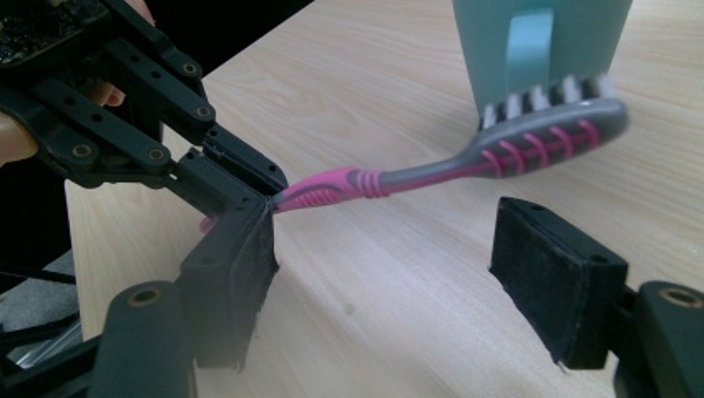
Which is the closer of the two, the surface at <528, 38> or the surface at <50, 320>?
the surface at <528, 38>
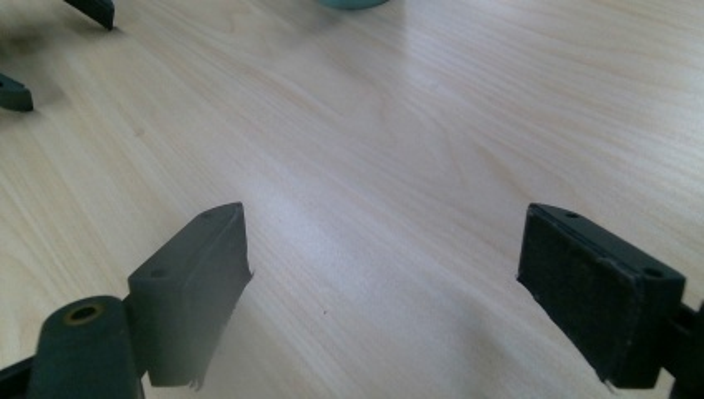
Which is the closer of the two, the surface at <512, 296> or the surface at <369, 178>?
the surface at <512, 296>
